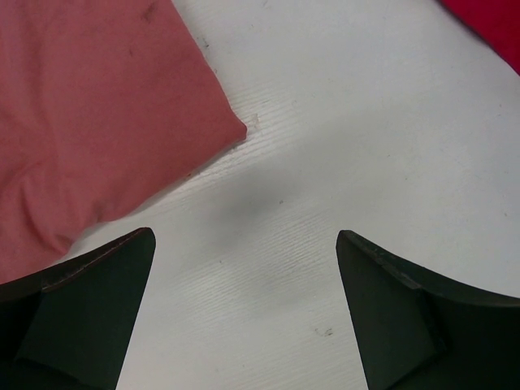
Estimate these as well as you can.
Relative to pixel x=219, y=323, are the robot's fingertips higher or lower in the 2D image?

Higher.

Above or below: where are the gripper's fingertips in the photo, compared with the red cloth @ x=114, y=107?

Below.

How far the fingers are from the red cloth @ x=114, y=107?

Approximately 14.1 centimeters.

